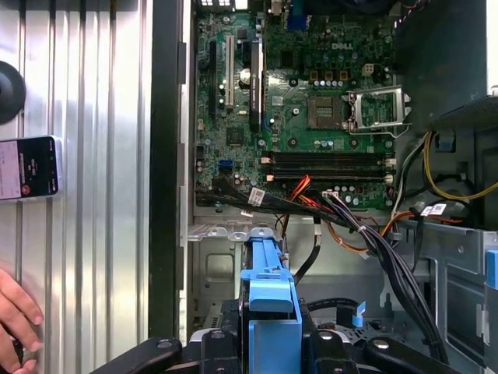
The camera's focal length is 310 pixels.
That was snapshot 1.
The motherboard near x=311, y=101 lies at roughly three hundred eighty millimetres from the camera.
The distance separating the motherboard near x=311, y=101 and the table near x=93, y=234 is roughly three hundred twenty-three millimetres.
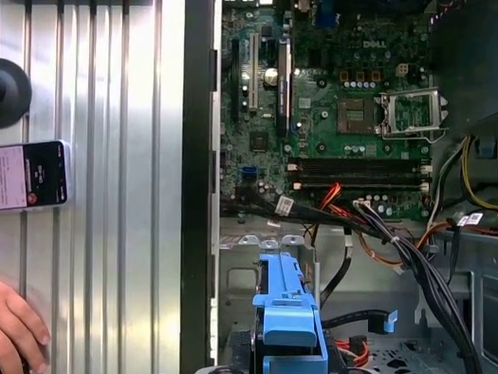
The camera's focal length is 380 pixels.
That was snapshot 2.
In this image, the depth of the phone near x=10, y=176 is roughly four hundred forty-seven millimetres.
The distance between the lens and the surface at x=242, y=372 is one hundred eleven millimetres.
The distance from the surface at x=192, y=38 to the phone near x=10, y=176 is three hundred eight millimetres.
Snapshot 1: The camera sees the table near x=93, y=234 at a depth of three hundred ninety-five millimetres.
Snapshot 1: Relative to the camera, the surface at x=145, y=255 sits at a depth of three hundred ninety-three millimetres.
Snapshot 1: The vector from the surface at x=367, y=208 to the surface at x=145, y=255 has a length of two hundred eighty-five millimetres.
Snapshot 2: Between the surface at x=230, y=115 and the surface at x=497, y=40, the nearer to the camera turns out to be the surface at x=497, y=40.
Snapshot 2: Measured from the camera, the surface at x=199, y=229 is two hundred seventy-one millimetres away.
